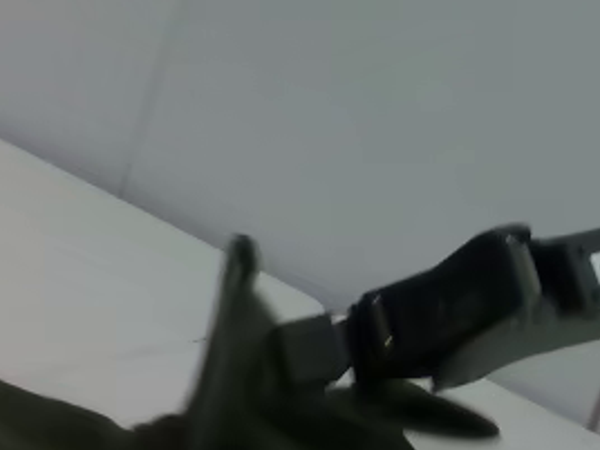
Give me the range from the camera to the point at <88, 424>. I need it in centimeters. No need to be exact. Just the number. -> 61
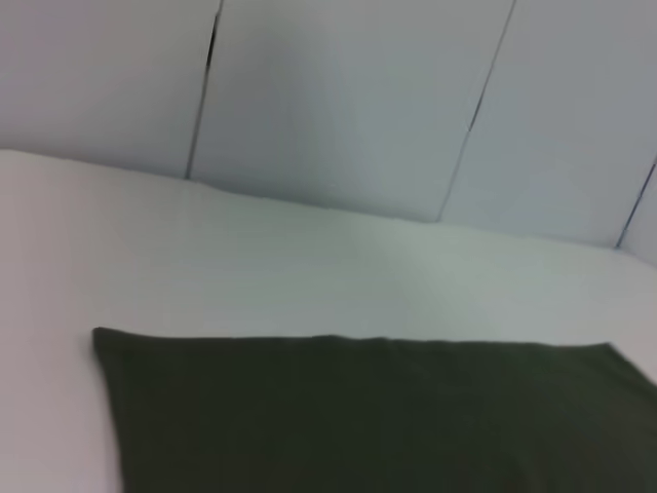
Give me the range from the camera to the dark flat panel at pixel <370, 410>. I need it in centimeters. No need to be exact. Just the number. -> 46
